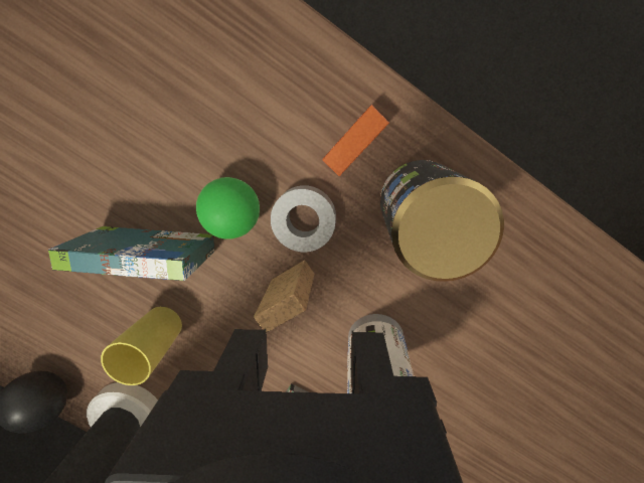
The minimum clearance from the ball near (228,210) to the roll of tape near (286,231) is 1.1 cm.
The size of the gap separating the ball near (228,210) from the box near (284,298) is 5.9 cm.
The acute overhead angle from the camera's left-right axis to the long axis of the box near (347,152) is 48 deg.
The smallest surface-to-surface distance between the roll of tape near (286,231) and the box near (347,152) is 2.5 cm.
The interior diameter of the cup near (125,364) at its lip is 4.6 cm.
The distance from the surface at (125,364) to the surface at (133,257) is 13.4 cm.
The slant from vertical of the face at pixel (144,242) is 0 deg.
